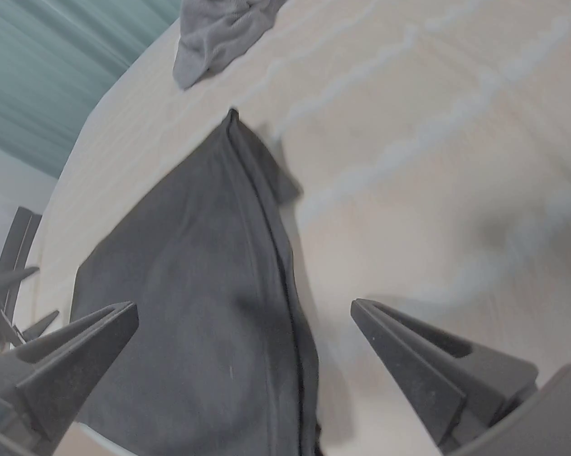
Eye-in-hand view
farther from viewpoint pixel (299,316) vs pixel (166,145) ... pixel (166,145)
farther from viewpoint pixel (103,235) vs pixel (408,237) ... pixel (103,235)
farther from viewpoint pixel (352,40) vs pixel (104,194) ... pixel (104,194)
pixel (280,307) range from camera (centimetres) ... 12.4
point-to-point distance pixel (352,40)–pixel (299,316) (centimetres) ... 21.9
Euclidean distance pixel (166,145) to pixel (280,307) (centimetres) ... 25.1
